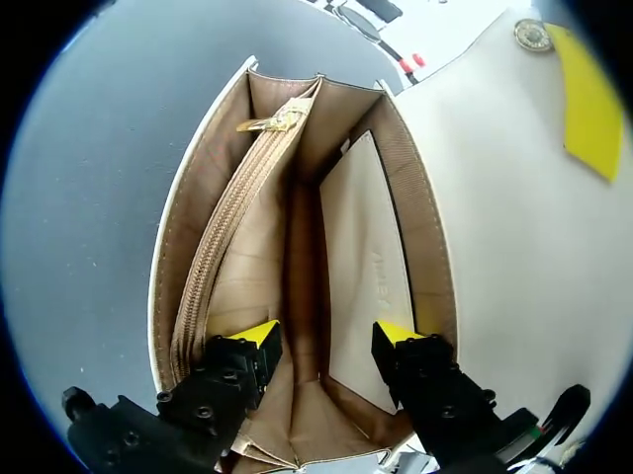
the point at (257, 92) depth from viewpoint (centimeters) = 8.6
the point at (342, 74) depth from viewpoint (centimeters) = 25.6
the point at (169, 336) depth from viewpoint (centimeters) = 5.2
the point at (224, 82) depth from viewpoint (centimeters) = 14.3
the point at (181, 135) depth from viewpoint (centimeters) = 12.6
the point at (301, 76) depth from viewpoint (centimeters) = 20.4
